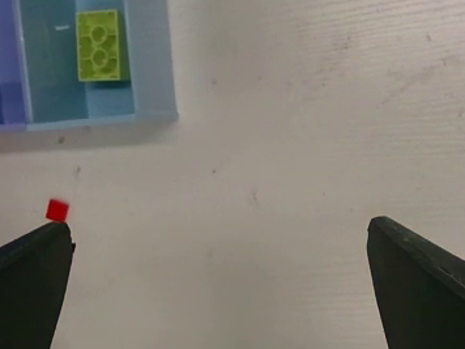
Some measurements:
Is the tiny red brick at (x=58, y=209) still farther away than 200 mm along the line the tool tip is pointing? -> no
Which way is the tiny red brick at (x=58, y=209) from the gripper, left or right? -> left
